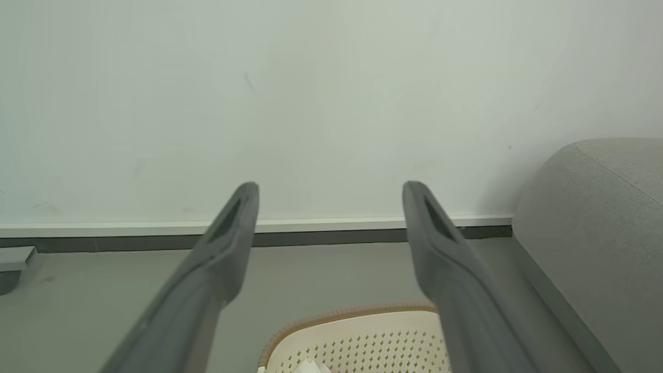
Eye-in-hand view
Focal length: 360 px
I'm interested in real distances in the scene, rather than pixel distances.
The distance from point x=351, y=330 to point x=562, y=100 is 24.3 inches.
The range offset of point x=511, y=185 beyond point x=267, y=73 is 8.6 inches.
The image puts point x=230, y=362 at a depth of 21.9 inches.
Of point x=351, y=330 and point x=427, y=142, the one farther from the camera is point x=427, y=142.
